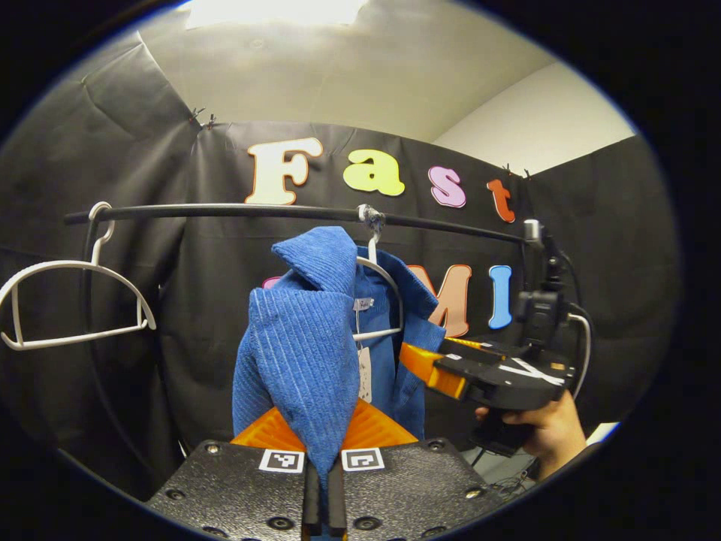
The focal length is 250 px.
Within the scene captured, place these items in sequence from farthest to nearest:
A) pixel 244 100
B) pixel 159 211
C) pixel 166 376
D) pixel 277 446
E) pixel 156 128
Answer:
pixel 244 100 > pixel 166 376 > pixel 156 128 > pixel 159 211 > pixel 277 446

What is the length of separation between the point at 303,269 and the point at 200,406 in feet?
2.36

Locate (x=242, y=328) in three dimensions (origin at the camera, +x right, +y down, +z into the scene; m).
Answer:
(-0.324, 0.187, 0.595)

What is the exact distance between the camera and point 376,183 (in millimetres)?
781

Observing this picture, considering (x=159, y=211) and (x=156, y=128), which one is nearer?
(x=159, y=211)

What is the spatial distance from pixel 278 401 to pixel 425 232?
78.8 centimetres

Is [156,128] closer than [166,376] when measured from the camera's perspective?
Yes

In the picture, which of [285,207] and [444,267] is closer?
[285,207]

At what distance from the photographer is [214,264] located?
592 millimetres

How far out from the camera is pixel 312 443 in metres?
0.07

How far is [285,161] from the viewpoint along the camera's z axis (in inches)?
27.13

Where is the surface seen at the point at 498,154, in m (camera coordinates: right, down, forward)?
(1.055, -0.946, 1.354)

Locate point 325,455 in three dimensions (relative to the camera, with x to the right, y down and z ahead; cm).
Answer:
(-0.9, 8.1, 6.6)

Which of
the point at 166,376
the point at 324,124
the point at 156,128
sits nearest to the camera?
the point at 156,128

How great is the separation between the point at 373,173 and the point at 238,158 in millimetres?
472

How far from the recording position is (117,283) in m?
0.32

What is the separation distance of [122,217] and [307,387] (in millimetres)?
283

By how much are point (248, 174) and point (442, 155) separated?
828 mm

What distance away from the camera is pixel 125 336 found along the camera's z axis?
1.100ft

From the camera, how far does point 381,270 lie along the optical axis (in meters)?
0.30

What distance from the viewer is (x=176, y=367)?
0.49 m

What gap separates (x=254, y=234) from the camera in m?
0.64

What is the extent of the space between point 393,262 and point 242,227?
0.52 m
